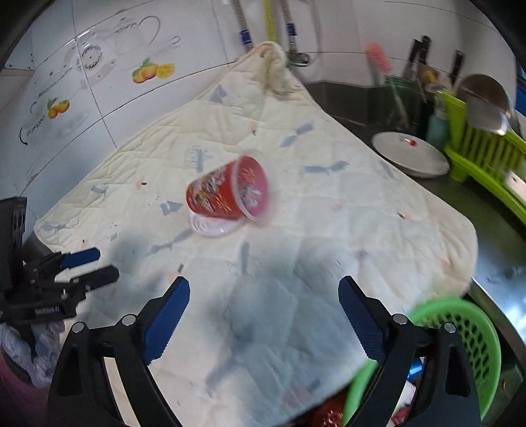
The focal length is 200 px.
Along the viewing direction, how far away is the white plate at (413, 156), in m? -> About 0.343 meters.
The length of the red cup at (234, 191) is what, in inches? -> About 4.3 inches.
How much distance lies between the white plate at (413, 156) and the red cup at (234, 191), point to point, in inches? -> About 16.1 inches.
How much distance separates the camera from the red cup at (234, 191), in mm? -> About 214 millimeters.
